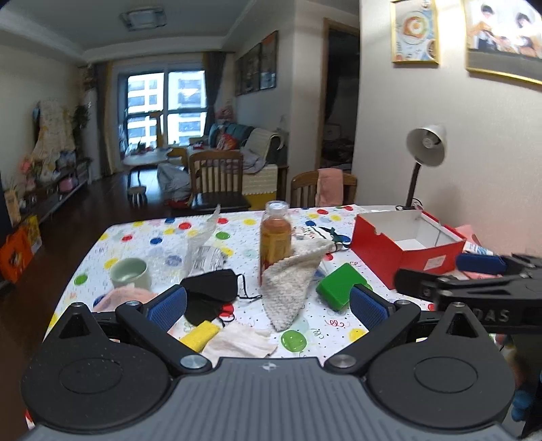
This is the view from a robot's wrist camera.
The estimated depth of point (287, 57) from the camera is 2.04 m.
Out of point (253, 72) and point (309, 31), closest to the camera is point (309, 31).
Point (257, 79) has a depth from the camera of 2.90 m.
The direct distance between point (197, 69) and point (257, 79) works out to 2.03 m.
